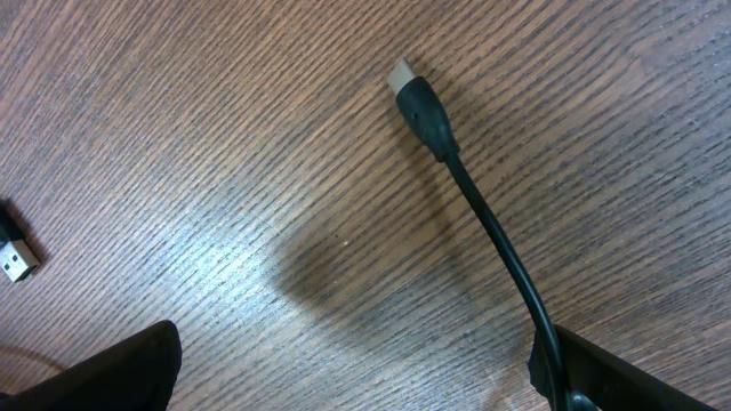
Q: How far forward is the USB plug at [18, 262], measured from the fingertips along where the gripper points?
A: Approximately 4.5 centimeters.
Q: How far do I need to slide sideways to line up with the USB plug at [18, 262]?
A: 13.1 centimeters to the left, approximately.
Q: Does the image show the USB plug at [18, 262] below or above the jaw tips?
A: The USB plug at [18, 262] appears above the jaw tips in the image.
